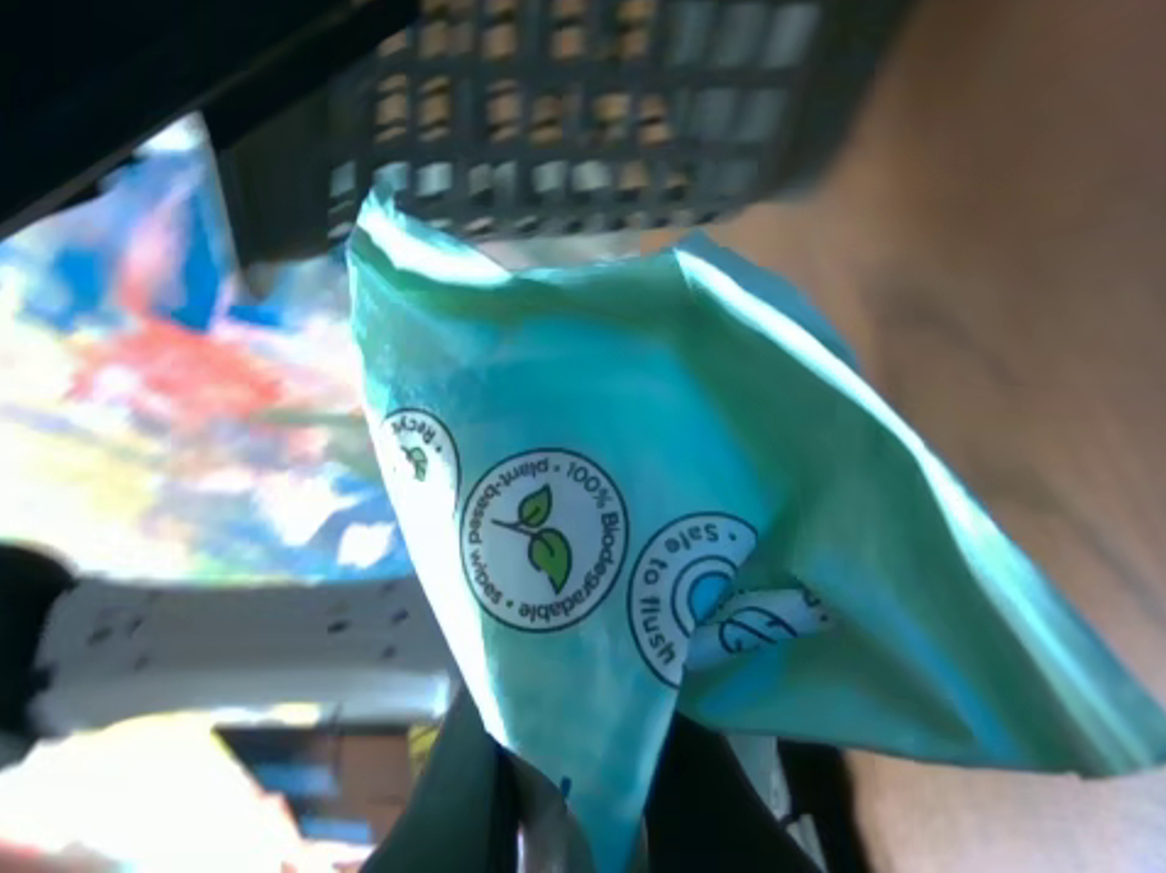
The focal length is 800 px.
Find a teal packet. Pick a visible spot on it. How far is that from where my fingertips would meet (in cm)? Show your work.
Where the fingertips would meet: at (553, 721), depth ≈ 9.5 cm
Teal packet: at (705, 546), depth ≈ 7.4 cm
Ahead = object depth − fingertip depth = 7.4 − 9.5 = -2.1 cm
Right of the fingertips ≈ 1.4 cm
Down from the fingertips ≈ -2.4 cm
Straight-line distance = √(ahead² + right² + down²) = √((-2.1)² + 1.4² + (-2.4)²) = 3.5 cm
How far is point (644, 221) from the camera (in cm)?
38.5
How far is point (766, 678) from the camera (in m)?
0.080
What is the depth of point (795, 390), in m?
0.084
